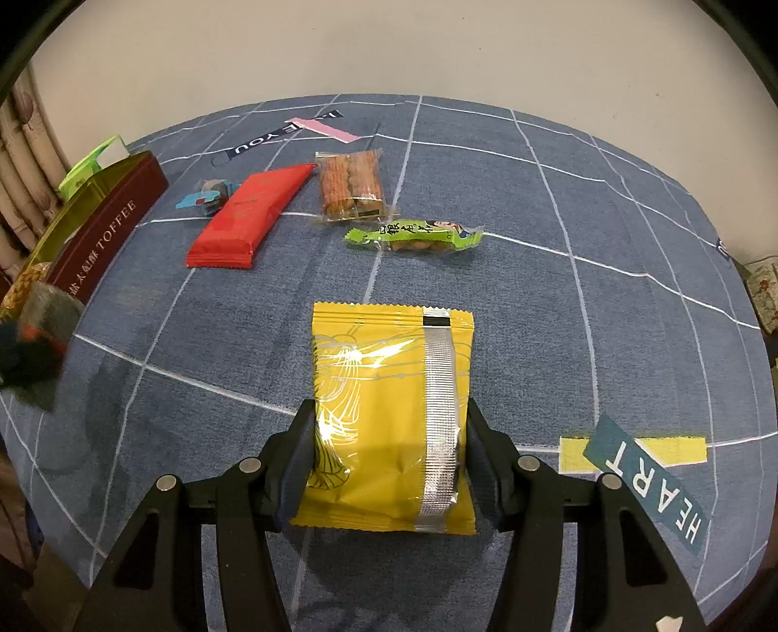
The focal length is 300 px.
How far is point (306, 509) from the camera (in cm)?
9.3
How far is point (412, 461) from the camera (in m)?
0.095
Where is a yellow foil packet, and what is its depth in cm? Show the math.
Position in the image: (391, 413)
Endpoints: (315, 415), (465, 421)
Size in the image = √((465 − 315)² + (421 − 415)²) = 150 px
True size ≈ 5.5 cm
Depth = focal length × true size / size in the image = 300 × 5.5 / 150 = 11.0 cm
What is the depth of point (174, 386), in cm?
12.8
